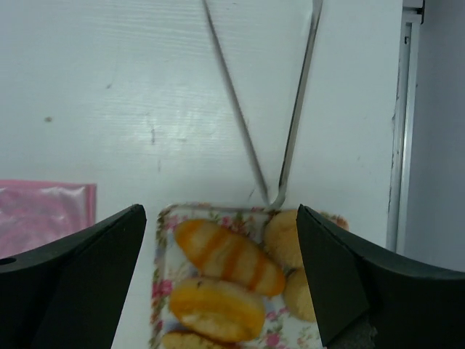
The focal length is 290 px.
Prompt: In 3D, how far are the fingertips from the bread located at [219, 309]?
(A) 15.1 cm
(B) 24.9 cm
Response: A

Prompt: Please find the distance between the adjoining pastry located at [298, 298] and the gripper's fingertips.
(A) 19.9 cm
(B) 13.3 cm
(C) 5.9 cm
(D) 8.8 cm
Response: A

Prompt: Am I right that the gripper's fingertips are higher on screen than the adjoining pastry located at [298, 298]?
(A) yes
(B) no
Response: A

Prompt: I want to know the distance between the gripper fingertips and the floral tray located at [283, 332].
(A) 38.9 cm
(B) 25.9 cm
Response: B

